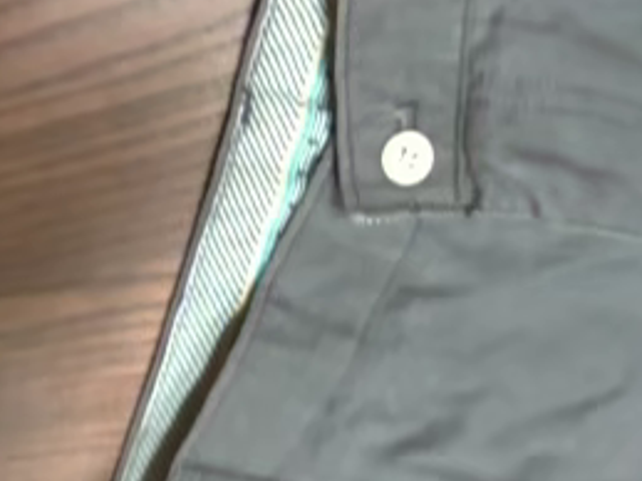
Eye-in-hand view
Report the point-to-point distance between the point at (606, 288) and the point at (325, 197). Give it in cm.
11.2 cm
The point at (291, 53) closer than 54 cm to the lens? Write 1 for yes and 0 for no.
1
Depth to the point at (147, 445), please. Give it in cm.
25.7 cm
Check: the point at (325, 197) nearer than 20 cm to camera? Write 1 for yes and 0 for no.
0
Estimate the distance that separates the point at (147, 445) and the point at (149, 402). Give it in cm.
1.6 cm
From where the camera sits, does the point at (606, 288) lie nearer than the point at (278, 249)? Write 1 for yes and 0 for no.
0
